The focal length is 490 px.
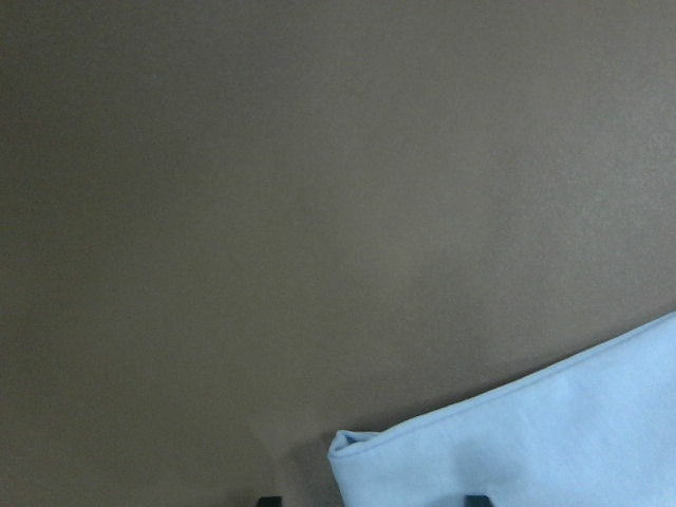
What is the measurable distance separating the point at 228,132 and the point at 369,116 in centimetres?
4.8

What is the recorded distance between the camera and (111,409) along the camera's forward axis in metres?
0.154

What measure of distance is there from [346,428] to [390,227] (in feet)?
0.225

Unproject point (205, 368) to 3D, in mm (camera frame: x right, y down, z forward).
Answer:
(-43, 36, 158)

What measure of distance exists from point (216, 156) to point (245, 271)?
0.129 ft

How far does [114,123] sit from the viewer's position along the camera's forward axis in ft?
0.521

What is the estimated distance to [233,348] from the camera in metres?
0.159

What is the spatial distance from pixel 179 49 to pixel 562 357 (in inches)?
6.63

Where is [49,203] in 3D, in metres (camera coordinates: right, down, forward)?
(-0.091, -0.017, 0.155)

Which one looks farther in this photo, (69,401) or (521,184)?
(521,184)

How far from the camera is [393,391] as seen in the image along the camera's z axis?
165 mm

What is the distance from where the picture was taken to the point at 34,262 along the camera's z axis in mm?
153

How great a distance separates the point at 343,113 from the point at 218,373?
9.6 cm

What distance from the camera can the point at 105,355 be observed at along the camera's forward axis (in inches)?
6.07

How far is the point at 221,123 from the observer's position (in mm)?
163

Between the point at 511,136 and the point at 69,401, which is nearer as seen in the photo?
the point at 69,401

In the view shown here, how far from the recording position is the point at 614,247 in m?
0.178

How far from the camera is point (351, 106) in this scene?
16.9cm

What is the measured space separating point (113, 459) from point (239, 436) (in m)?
0.039

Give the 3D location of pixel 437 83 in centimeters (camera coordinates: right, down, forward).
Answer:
(3.5, -6.1, 17.3)
